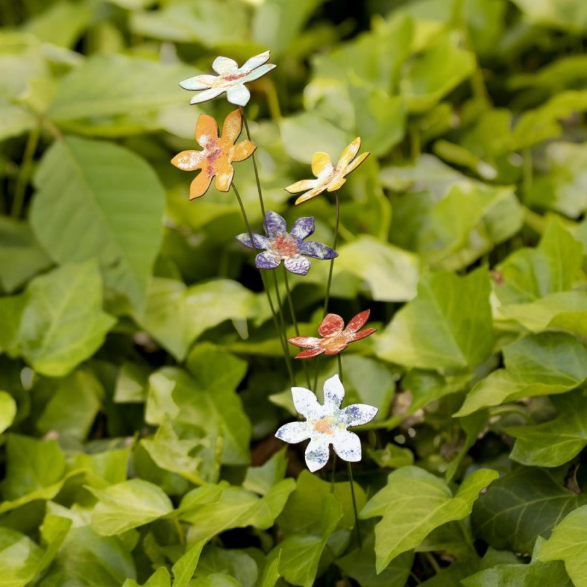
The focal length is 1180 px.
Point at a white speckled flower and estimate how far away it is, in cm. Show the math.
Position in the image: (326, 424)
Endpoints: (283, 440), (373, 406)
Apparent size = sqrt((373 - 283)^2 + (440 - 406)^2) = 96 px
Physical size ≈ 5.4 cm
Depth = focal length * physical size / apparent size = 1180 * 5.4 / 96 = 66.4 cm
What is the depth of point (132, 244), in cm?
100.0
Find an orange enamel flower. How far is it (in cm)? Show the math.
Position in the image: (214, 153)
Endpoints: (190, 199), (239, 109)
Apparent size = sqrt((239 - 190)^2 + (199 - 109)^2) = 102 px
Physical size ≈ 5.9 cm
Depth = focal length * physical size / apparent size = 1180 * 5.9 / 102 = 68.3 cm
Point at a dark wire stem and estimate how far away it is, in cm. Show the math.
Position in the image: (267, 293)
Endpoints: (234, 185), (293, 385)
Apparent size = sqrt((293 - 234)^2 + (385 - 185)^2) = 209 px
Physical size ≈ 13.3 cm
Depth = focal length * physical size / apparent size = 1180 * 13.3 / 209 = 75.1 cm
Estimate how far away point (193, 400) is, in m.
0.897
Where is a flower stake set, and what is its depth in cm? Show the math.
Position in the image: (288, 254)
Endpoints: (222, 59), (359, 544)
Apparent size = sqrt((359 - 222)^2 + (544 - 59)^2) = 504 px
Physical size ≈ 28.9 cm
Depth = focal length * physical size / apparent size = 1180 * 28.9 / 504 = 67.7 cm
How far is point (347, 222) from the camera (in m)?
1.070
